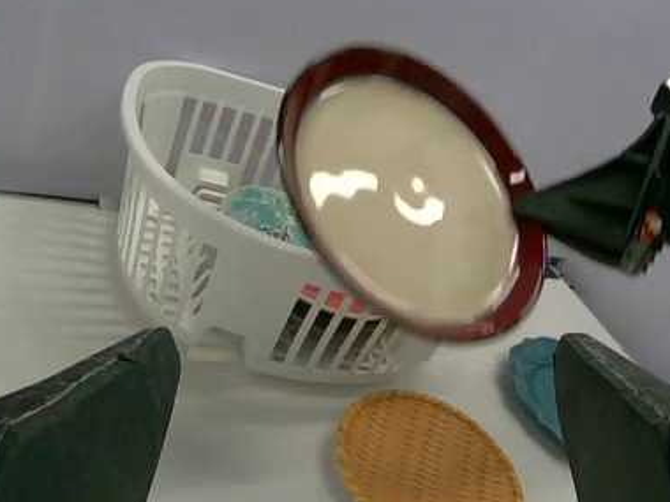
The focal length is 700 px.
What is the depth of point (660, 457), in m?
0.090
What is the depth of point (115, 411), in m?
0.119
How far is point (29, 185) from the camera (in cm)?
73.5
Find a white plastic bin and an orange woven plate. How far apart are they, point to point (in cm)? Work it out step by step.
White plastic bin: at (230, 287), depth ≈ 56.2 cm
Orange woven plate: at (425, 472), depth ≈ 60.8 cm
Difference across the image ≈ 23.0 cm
Depth difference = 60.8 − 56.2 = 4.6 cm
Distance = √(difference across the image² + depth difference²) = √(23.0² + 4.6²) = 23.5 cm
